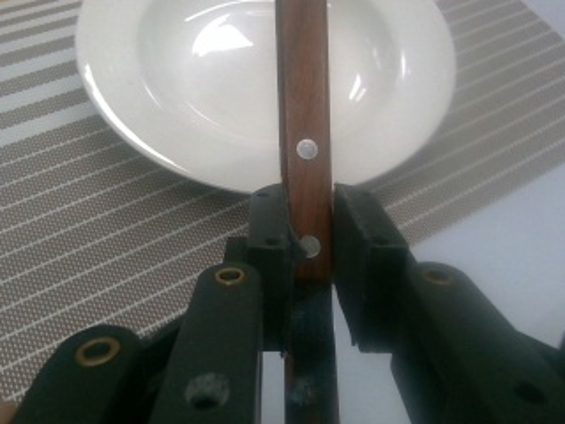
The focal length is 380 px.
> does the camera sit more than 6 inches from the striped placemat at 29,239
Yes.
> checking depth order, the white plate at 188,80 or the point at 419,271 nearer the camera?
The point at 419,271.
> Depth ordering question: the knife at 304,106 in front of the point at 159,193 relative to the camera?
Yes.
> Distance of the point at 396,143 from the lens?
Around 7.8 inches.
> Is the point at 403,193 more distant from the camera than 19 inches?
No.
> What is the depth value of the point at 279,338?
Around 3.2 inches.
